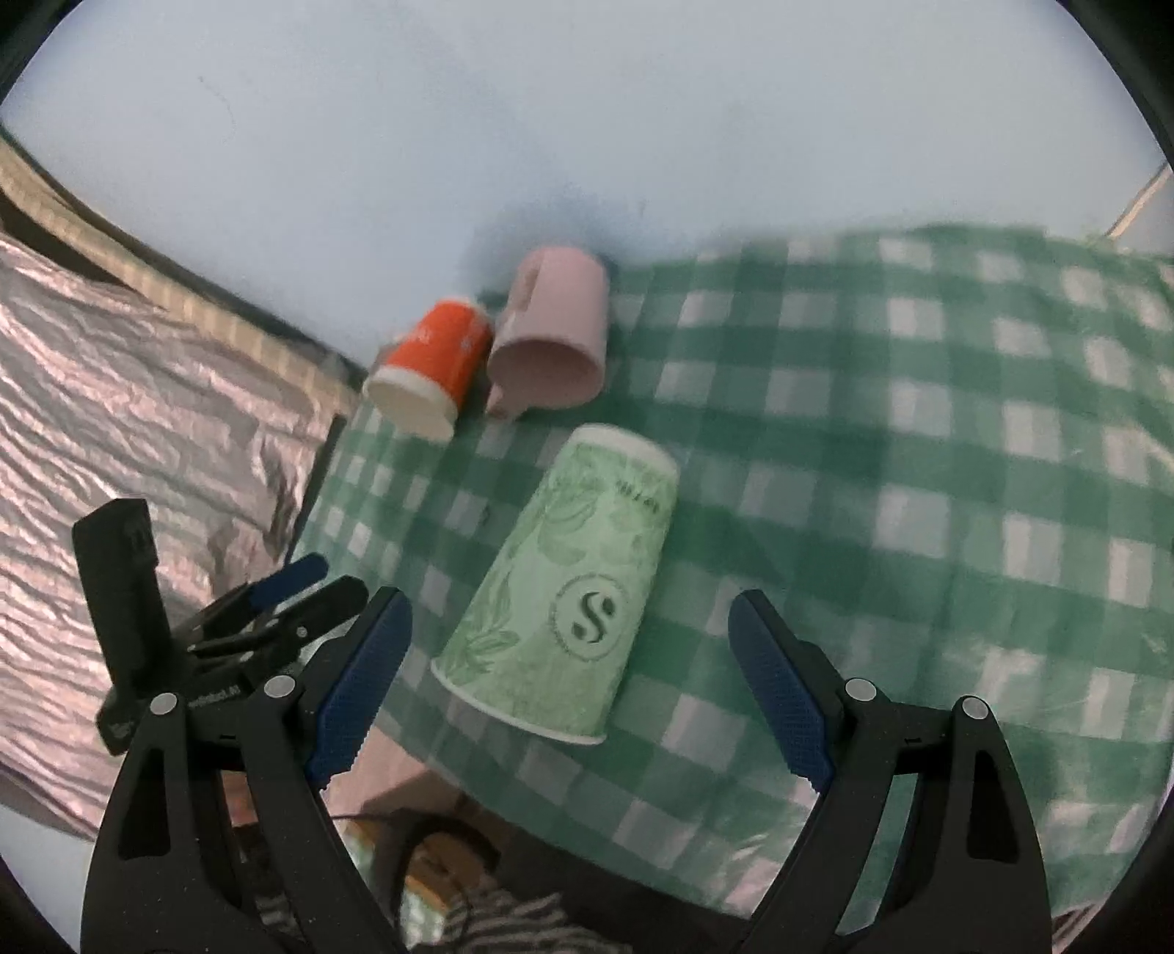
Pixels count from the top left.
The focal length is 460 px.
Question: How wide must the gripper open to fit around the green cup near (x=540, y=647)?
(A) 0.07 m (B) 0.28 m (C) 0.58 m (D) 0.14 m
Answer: A

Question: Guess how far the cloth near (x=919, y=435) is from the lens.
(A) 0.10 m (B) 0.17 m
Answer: B

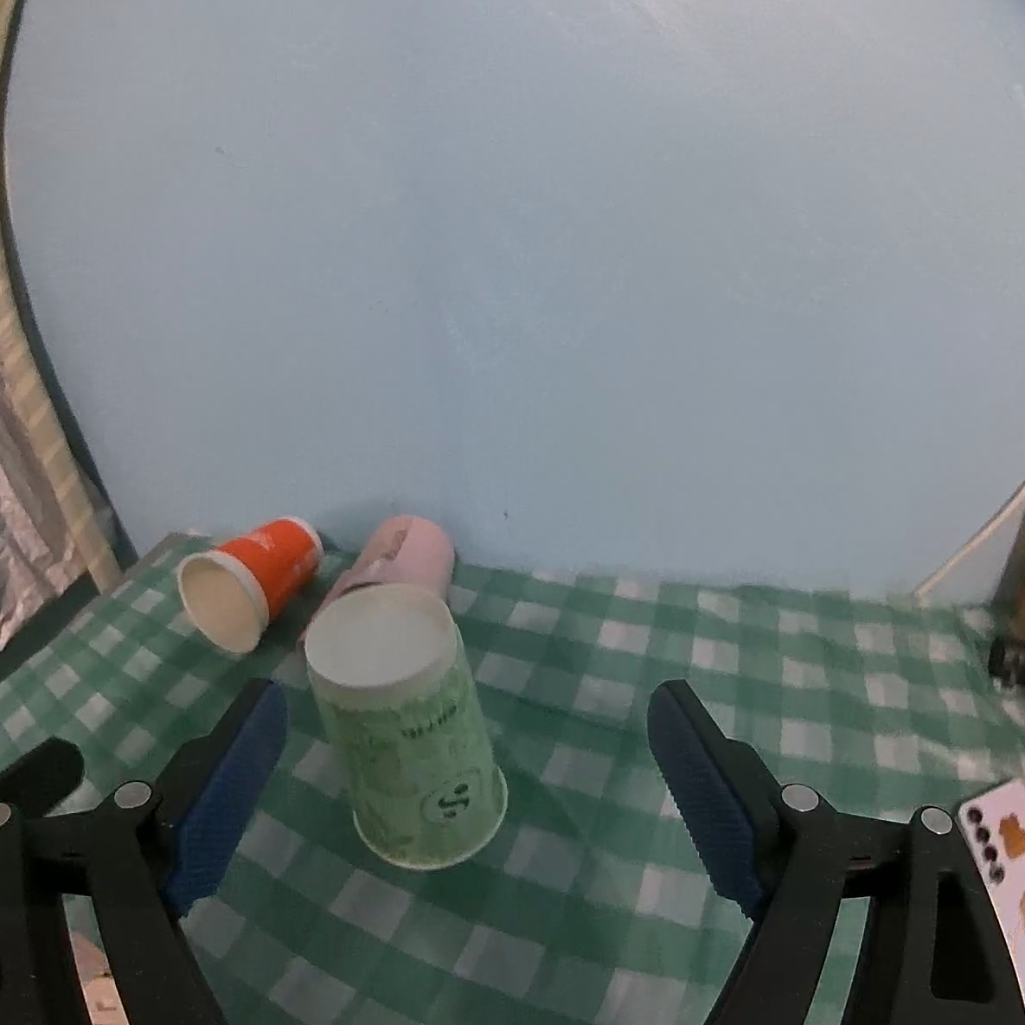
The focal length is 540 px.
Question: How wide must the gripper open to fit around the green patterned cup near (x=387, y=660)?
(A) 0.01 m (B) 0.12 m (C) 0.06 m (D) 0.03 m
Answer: C

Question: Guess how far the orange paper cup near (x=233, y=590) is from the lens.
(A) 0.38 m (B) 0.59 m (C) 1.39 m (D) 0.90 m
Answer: A

